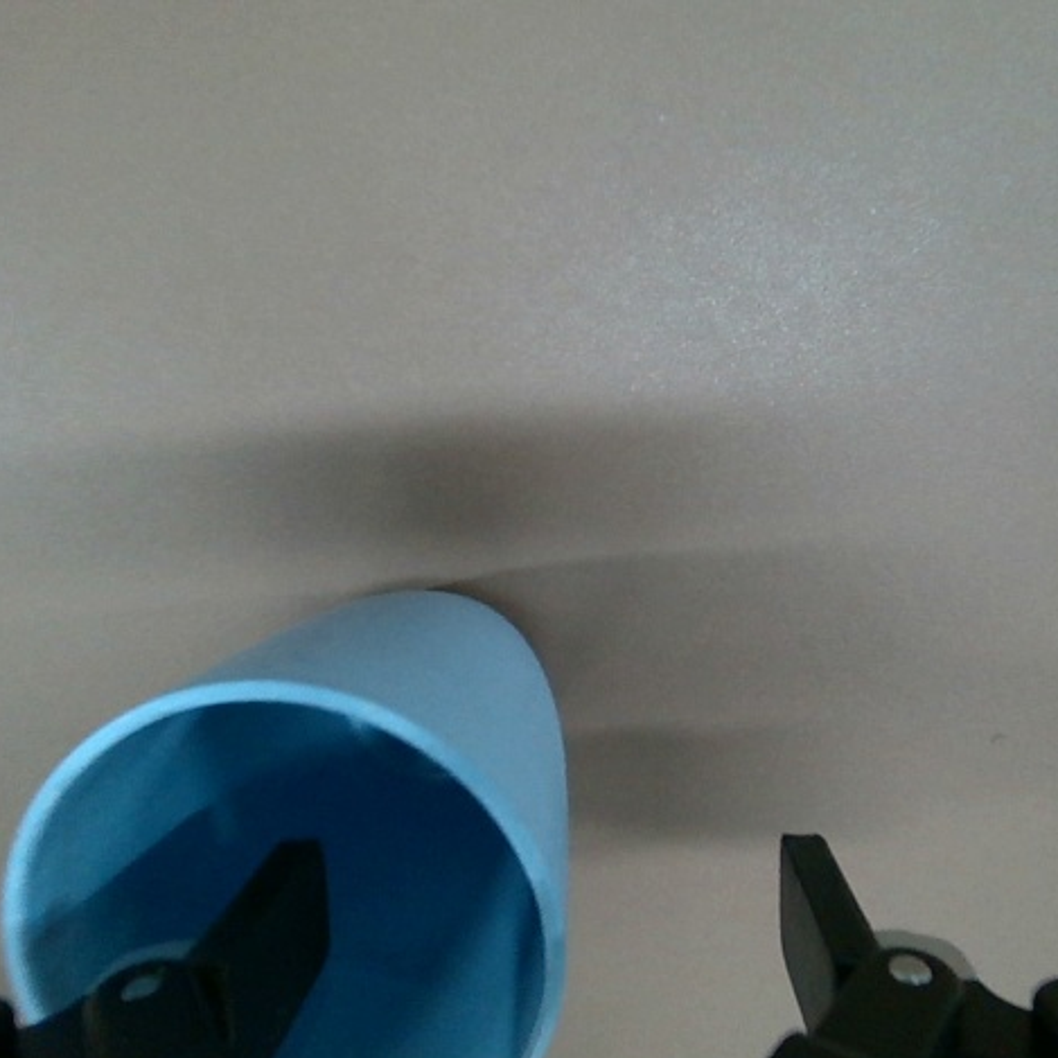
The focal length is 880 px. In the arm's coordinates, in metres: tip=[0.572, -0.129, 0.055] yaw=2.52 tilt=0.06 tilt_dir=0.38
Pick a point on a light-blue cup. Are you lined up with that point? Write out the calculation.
Light-blue cup: at (140, 862)
Where the gripper would land: (552, 862)
Offset right in the picture ≈ -0.071 m
Offset up in the picture ≈ 0.007 m
Picture right, in the arm's axes = (cos(yaw), sin(yaw)) = (cos(2.52), sin(2.52)) = (-0.813, 0.582)
Picture up, in the arm's axes = (-sin(yaw), cos(yaw)) = (-0.582, -0.813)
Move = offset right · picture right + offset up · picture up = -0.071 · (-0.813, 0.582) + 0.007 · (-0.582, -0.813) = (0.054, -0.047) m
New position = tip + move = (0.572, -0.129) + (0.054, -0.047) = (0.626, -0.176) m
Length of the move = √(0.054² + (-0.047)²) = 0.072 m
Lined up (within 0.02 m)? 0.072 ≥ 0.02, so no
